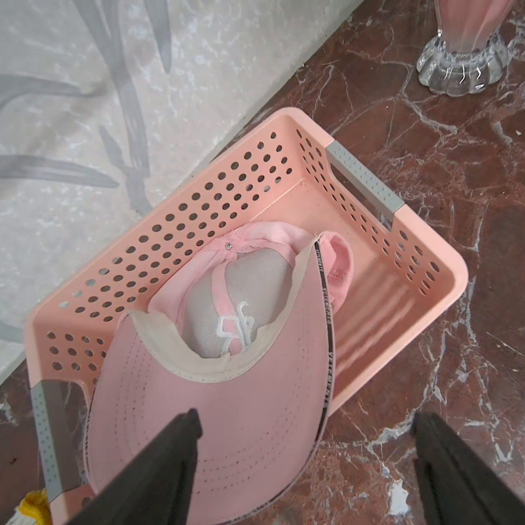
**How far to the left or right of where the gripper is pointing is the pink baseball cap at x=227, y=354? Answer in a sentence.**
Measured left/right from the fingertips, the pink baseball cap at x=227, y=354 sits 2.4 inches left.

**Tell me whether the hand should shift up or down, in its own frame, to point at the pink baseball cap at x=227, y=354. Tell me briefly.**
It's down.

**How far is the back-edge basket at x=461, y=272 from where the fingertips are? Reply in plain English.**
Distance from the fingertips to the back-edge basket at x=461, y=272: 5.2 inches.

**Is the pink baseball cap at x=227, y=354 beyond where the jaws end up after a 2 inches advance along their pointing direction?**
yes

